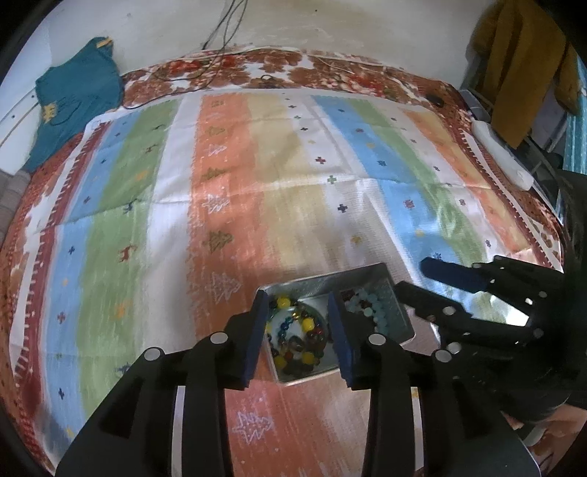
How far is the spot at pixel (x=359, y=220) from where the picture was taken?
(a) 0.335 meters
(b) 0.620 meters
a
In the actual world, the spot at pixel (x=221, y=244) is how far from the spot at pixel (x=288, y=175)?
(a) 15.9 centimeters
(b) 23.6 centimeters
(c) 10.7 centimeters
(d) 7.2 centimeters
a
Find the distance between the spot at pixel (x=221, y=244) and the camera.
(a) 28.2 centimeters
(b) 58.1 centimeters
a
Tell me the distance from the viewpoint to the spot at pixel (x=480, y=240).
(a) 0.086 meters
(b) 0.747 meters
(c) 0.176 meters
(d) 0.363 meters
d
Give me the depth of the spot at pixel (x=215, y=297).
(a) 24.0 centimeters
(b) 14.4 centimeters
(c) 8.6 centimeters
a
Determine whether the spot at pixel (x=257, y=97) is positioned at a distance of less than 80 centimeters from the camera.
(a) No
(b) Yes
b
